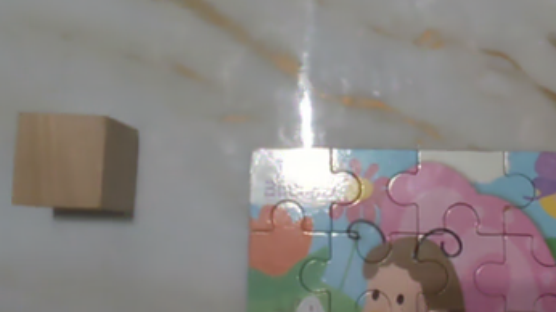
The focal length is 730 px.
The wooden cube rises 3 cm from the work surface.
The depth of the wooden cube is 23 cm.
